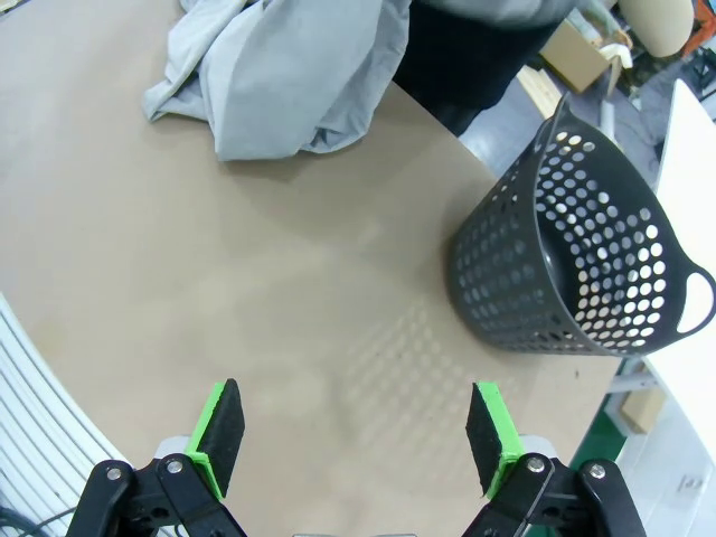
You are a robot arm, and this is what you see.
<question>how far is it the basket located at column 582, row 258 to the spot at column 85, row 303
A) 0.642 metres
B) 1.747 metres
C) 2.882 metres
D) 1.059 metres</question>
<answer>A) 0.642 metres</answer>
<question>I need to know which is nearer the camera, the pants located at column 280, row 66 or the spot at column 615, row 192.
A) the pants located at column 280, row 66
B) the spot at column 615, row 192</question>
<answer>A) the pants located at column 280, row 66</answer>
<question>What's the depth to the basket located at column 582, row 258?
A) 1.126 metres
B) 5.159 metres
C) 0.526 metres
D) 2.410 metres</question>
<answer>C) 0.526 metres</answer>
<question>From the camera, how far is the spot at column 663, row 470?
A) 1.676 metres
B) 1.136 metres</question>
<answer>B) 1.136 metres</answer>
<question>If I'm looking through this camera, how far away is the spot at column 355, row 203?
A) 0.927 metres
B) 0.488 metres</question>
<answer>B) 0.488 metres</answer>
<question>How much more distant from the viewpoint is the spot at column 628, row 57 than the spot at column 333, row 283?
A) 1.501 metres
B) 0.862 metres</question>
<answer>A) 1.501 metres</answer>
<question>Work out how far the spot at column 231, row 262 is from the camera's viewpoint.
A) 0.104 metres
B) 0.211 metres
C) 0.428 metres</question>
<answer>C) 0.428 metres</answer>
